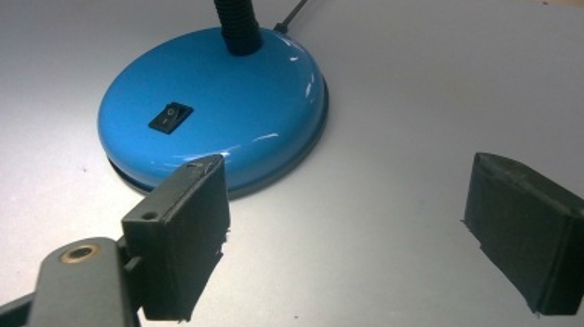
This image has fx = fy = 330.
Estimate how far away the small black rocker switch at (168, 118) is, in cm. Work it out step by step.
True size ≈ 2.0 cm
Edge pixels: (157, 130), (182, 105)
Size in pixels = √((182 - 157)² + (130 - 105)²) = 35 px
Distance from the camera = focal length × true size / size in pixels = 330 × 2.0 / 35 = 18.9 cm
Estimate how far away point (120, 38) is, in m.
0.285
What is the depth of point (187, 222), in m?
0.074
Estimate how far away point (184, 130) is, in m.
0.179
